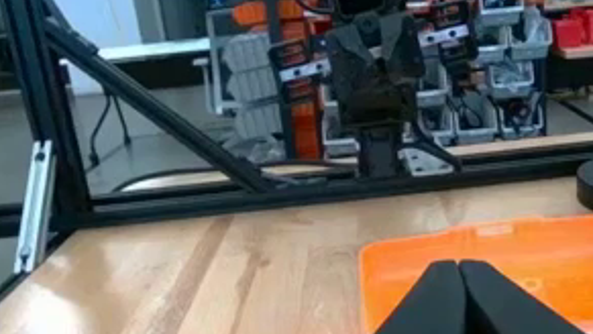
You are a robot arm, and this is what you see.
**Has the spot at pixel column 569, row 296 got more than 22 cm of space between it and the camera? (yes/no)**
yes

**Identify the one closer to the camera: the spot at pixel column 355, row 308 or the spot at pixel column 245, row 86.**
spot at pixel column 355, row 308

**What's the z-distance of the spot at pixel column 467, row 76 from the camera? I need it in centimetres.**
232.5

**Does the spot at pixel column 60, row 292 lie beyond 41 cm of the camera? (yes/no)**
yes

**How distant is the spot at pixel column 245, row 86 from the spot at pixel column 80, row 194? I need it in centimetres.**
195.9

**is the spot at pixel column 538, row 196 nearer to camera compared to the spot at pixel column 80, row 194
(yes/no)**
yes

